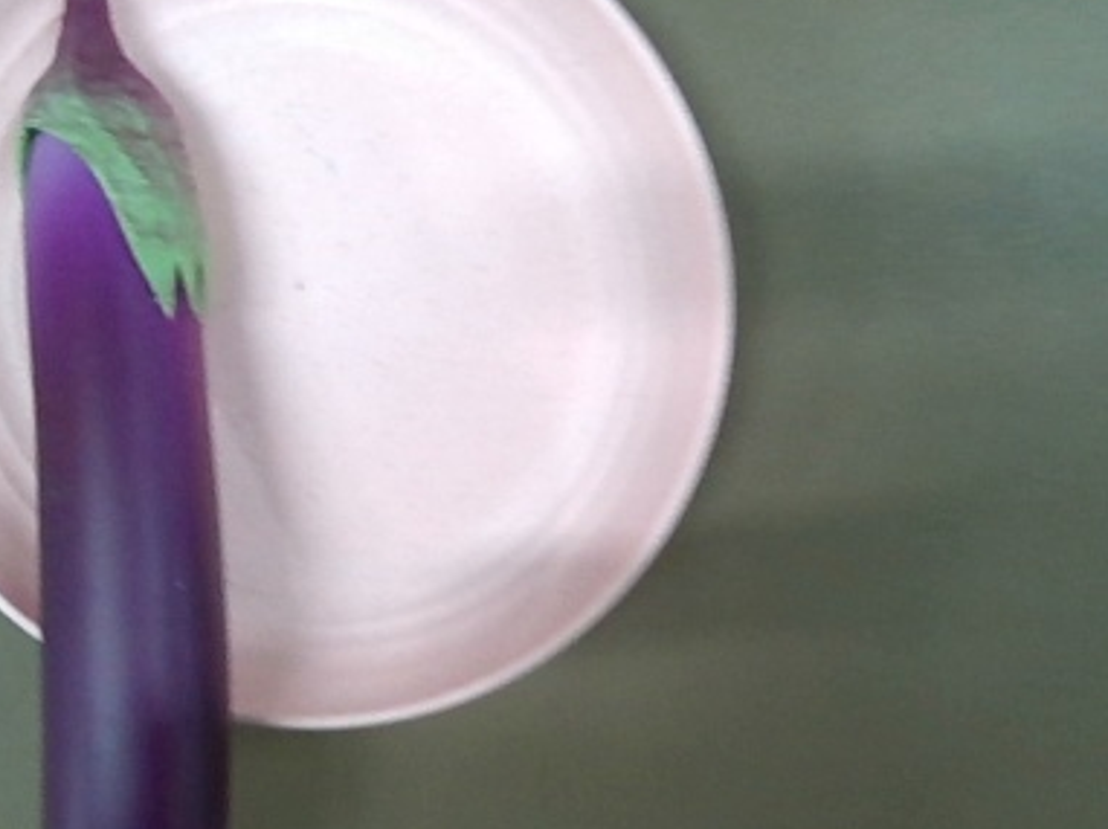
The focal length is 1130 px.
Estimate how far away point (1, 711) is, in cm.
29.9
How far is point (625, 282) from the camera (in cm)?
27.1
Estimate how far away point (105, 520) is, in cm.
23.3
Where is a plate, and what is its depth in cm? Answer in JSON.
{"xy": [474, 308], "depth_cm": 27.4}
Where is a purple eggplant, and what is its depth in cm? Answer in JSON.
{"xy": [131, 592], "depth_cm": 23.4}
